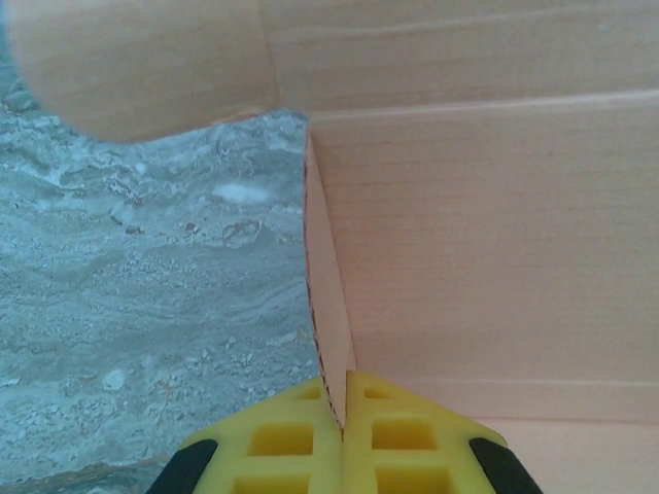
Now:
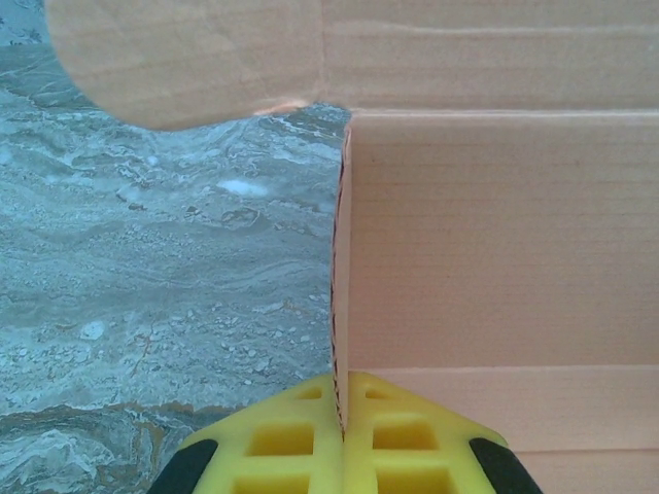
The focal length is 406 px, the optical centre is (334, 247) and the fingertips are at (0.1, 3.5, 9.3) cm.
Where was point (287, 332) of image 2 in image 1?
[304, 367]
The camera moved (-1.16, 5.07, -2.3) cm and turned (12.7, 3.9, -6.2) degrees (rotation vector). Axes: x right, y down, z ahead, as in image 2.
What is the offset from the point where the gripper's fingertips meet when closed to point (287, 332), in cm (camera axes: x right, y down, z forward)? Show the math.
Same point in image 1: (304, 367)
Lens distortion: small
Corrected for the turn = (304, 367) rotated by (-12.7, -3.9, 6.2) degrees = (252, 469)
Shift in y = 469 - 332 = 137 px
Pixels from centre = 469 - 247 = 222 px
Depth = (focal length · move down - pixels from centre · move ahead) / shift = (406 · 5.07 - 222 · (-2.3)) / 137 = (2058.42 - (-510.6)) / 137 = 2569.02 / 137 = 18.8 cm
Right of the camera = (x - centre x) · depth / focal length = (287 - 334) · 18.8 / 406 = -2.2 cm
Down from the camera = (y - centre y) · depth / focal length = (332 - 247) · 18.8 / 406 = 3.9 cm
From the fingertips = (right, down, depth) - fingertips = (-2.2, 3.9, 18.8) - (0.1, 3.5, 9.3) = (-2.3, 0.4, 9.5) cm
Would closing now pinch that exact spot? no
